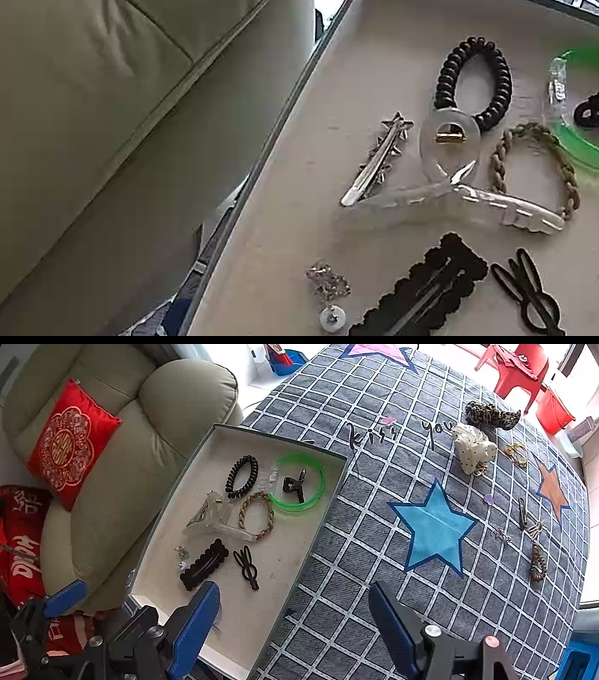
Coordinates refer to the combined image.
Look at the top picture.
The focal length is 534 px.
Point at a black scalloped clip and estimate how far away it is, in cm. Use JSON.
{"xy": [412, 310], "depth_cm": 25.0}
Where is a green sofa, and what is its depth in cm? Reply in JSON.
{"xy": [13, 99], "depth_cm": 41.8}
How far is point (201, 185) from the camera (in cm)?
66.5
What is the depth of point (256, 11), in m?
0.50
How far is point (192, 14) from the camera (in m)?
0.45
